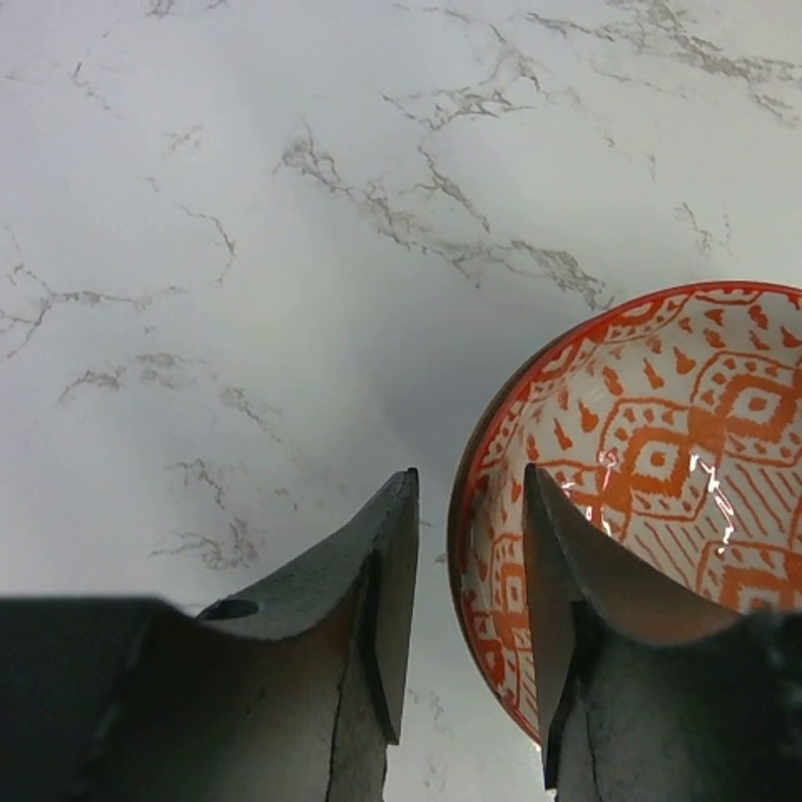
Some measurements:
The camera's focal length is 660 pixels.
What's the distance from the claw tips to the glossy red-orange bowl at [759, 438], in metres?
~0.070m.
